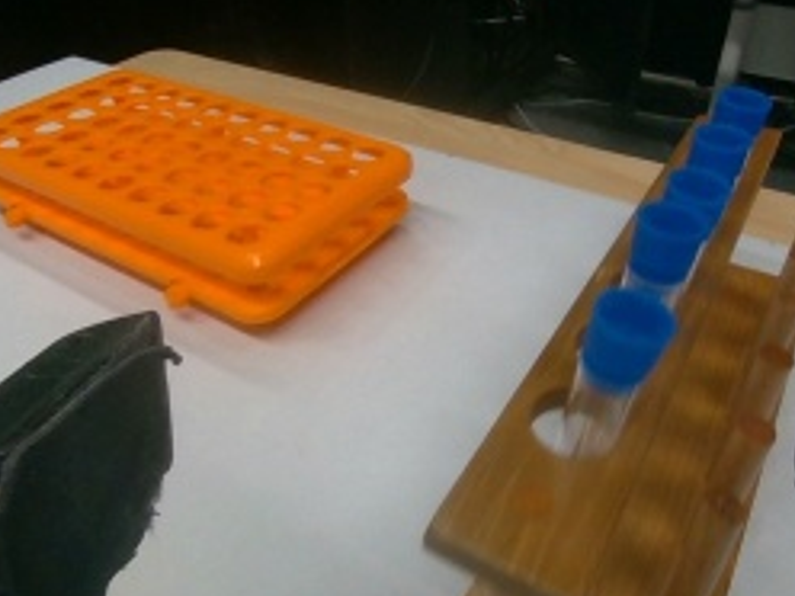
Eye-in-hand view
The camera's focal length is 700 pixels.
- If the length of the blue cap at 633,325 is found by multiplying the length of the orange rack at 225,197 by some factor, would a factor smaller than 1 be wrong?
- No
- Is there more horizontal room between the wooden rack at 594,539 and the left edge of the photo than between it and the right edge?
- Yes
